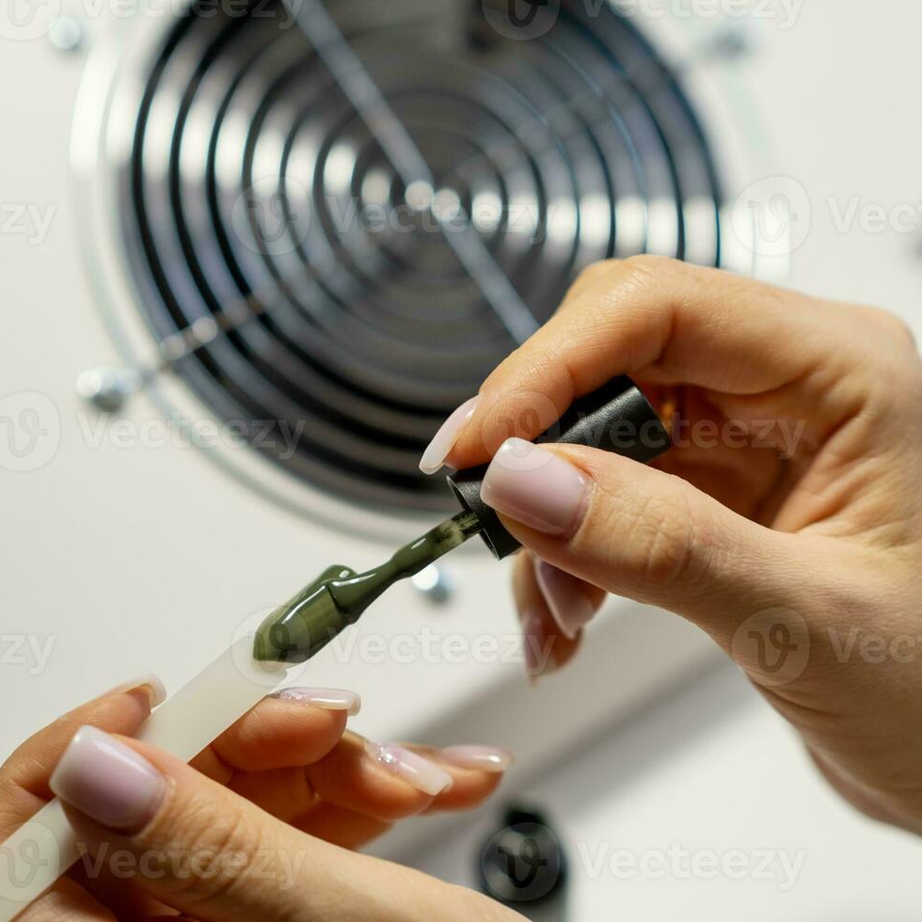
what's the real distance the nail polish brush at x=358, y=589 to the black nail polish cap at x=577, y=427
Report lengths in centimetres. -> Looks like 4.0 cm.
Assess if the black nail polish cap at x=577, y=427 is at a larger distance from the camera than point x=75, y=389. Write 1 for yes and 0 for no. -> 0
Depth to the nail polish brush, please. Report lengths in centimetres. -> It's 21.1 cm away.
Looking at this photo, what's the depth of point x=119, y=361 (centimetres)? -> 25.0 cm from the camera.
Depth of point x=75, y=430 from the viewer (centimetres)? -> The depth is 24.6 cm.
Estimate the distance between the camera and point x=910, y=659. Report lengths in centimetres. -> It's roughly 22.3 cm from the lens.
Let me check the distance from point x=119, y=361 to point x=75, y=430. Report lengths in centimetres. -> Around 1.4 cm.
